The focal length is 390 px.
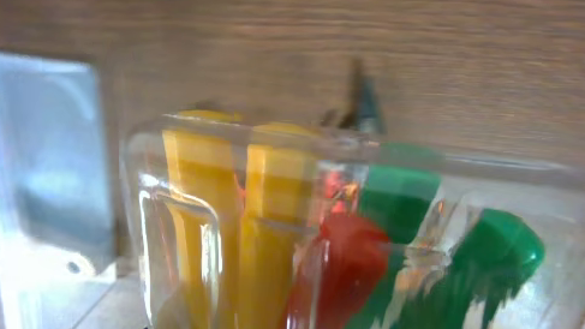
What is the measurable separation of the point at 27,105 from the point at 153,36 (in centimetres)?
10.6

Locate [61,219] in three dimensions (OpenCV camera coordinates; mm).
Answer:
(-170, 40, 291)

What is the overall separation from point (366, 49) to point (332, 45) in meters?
0.020

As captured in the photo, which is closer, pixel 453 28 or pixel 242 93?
pixel 453 28

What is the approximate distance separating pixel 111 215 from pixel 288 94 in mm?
157

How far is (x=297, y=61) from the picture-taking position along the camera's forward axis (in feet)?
0.774

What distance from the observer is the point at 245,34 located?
23.7 centimetres

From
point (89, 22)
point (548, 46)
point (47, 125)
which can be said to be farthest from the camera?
point (47, 125)

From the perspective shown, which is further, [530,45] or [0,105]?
[0,105]

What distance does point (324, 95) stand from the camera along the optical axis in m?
0.238

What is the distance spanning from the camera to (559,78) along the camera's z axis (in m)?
0.214

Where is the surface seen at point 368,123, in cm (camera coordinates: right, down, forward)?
(4.6, -2.5, 23.7)

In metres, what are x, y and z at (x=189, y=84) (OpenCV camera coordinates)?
(-0.065, -0.050, 0.250)

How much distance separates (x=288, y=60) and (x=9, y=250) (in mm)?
262

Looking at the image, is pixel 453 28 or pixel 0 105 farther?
pixel 0 105

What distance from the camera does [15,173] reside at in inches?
11.29

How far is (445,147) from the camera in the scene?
23.4 cm

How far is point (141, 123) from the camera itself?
0.262 m

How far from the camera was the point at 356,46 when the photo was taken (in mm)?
228

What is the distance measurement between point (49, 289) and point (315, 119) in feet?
0.827

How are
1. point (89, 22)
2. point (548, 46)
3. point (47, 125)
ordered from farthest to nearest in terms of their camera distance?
point (47, 125) → point (89, 22) → point (548, 46)

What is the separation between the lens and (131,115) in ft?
0.860

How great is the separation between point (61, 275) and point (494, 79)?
33.5 centimetres
